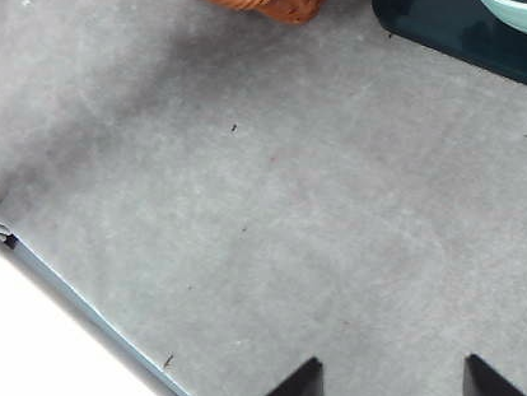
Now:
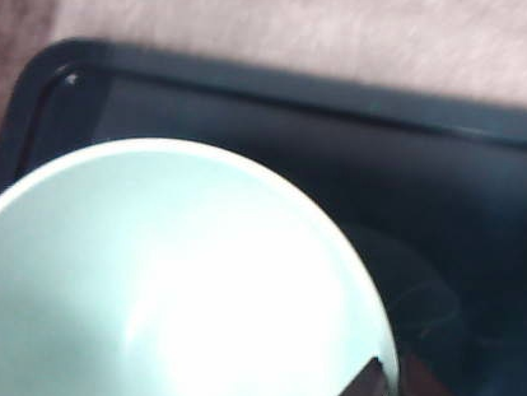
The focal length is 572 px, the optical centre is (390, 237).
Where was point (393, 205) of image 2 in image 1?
out of view
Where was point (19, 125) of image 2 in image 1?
out of view
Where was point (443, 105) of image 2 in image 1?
out of view
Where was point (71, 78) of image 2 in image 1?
out of view
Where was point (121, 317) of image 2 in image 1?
out of view
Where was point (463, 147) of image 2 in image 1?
out of view
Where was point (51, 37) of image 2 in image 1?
out of view
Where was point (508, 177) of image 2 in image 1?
out of view
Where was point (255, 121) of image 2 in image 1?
out of view
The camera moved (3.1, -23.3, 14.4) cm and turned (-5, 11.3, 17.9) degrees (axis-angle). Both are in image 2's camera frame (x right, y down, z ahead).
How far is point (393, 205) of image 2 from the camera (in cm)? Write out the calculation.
Same point in image 1: out of view, so can't triangulate
Depth ≈ 18.2 cm
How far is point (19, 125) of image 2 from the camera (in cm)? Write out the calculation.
Same point in image 1: out of view, so can't triangulate
Depth ≈ 21.4 cm
